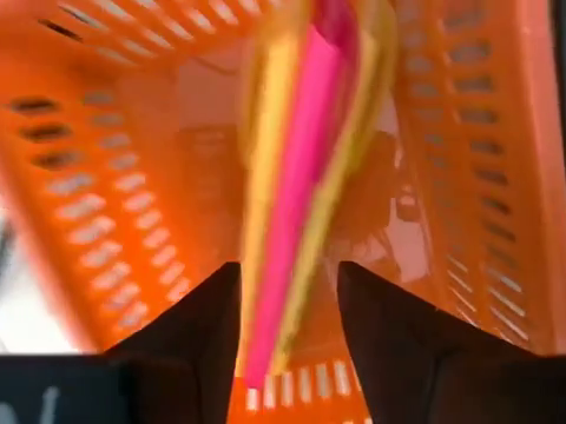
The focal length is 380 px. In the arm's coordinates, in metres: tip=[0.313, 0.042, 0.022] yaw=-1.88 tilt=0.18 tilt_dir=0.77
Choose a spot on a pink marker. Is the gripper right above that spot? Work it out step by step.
Pink marker: pixel (297, 201)
Going straight down, the gripper lands at: (296, 264)
Gap right in the image ≈ 0.001 m
Gap up in the image ≈ 0.020 m
Image right, in the arm's axes = (cos(yaw), sin(yaw)) = (cos(-1.88), sin(-1.88)) = (-0.304, -0.953)
Image up, in the arm's axes = (-sin(yaw), cos(yaw)) = (0.953, -0.304)
Move = gap right · image right + gap up · image up = 0.001 · (-0.304, -0.953) + 0.020 · (0.953, -0.304) = (0.019, -0.007) m
Goal = tip + move = (0.313, 0.042) + (0.019, -0.007) = (0.332, 0.035) m
Distance to move = √(0.019² + (-0.007)²) = 0.02025 m
Lined up (within 0.02 m)? 0.02025 ≥ 0.02, so no
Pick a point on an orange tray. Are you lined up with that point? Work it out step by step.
Orange tray: pixel (90, 177)
Going straight down, the gripper lands at: (296, 264)
Gap right in the image ≈ -0.055 m
Gap up in the image ≈ 0.030 m
Image right, in the arm's axes = (cos(yaw), sin(yaw)) = (cos(-1.88), sin(-1.88)) = (-0.304, -0.953)
Image up, in the arm's axes = (-sin(yaw), cos(yaw)) = (0.953, -0.304)
Move = gap right · image right + gap up · image up = -0.055 · (-0.304, -0.953) + 0.030 · (0.953, -0.304) = (0.045, 0.043) m
Goal = tip + move = (0.313, 0.042) + (0.045, 0.043) = (0.358, 0.085) m
Distance to move = √(0.045² + 0.043²) = 0.062 m
Lined up (within 0.02 m)? 0.062 ≥ 0.02, so no
